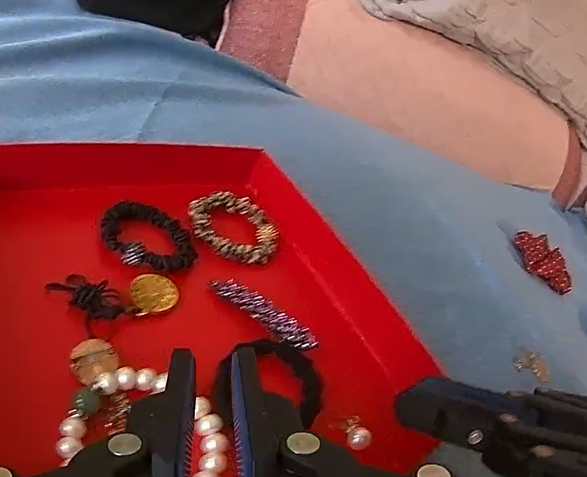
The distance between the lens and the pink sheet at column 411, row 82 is 0.63 meters.
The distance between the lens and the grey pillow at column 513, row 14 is 0.62 meters.
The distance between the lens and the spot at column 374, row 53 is 0.60 meters.
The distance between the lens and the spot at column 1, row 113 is 0.26 meters.
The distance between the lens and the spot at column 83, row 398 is 0.14 meters.
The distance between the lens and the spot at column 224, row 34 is 0.60 meters.
